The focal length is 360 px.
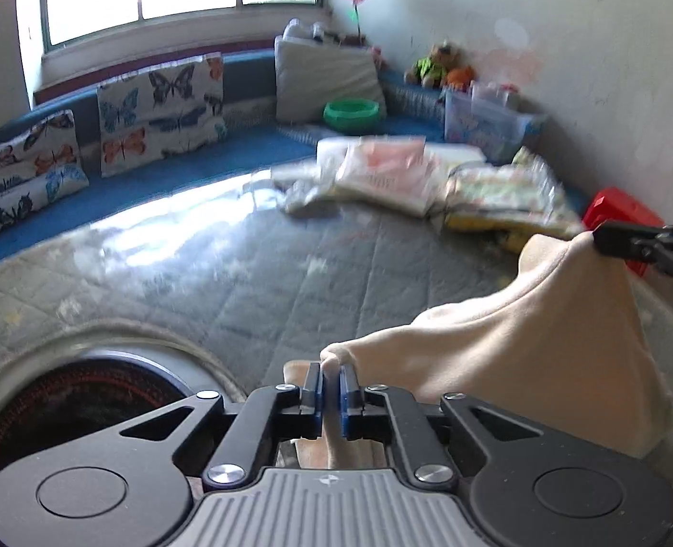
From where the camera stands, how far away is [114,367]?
0.23m

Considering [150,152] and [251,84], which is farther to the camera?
[251,84]

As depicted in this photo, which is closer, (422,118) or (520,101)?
(520,101)

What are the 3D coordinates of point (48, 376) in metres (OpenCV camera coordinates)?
(-0.240, 0.083, 0.216)

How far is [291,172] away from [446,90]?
1310 millimetres

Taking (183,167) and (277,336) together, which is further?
(183,167)

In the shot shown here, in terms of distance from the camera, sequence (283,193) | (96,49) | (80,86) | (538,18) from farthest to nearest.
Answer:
(96,49), (80,86), (538,18), (283,193)

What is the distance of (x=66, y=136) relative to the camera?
115.3 cm

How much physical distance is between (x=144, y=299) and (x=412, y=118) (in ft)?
5.79

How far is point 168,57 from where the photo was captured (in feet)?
5.24

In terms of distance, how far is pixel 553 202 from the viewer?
389 mm

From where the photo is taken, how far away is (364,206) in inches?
16.66

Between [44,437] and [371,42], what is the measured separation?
2534mm

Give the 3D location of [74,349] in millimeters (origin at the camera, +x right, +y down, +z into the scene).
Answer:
(-223, 63, 239)

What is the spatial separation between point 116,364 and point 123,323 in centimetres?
4.4

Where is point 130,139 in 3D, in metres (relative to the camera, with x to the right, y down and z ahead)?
(-0.901, -0.601, 1.303)

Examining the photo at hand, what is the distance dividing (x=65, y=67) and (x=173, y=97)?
1050 mm

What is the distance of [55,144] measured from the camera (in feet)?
3.68

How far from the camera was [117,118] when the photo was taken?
125.8 cm

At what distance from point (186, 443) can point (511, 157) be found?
1544mm

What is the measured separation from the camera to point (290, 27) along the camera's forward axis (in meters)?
1.65

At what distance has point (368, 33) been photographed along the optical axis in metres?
2.02

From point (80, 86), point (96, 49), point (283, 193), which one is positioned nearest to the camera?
point (283, 193)
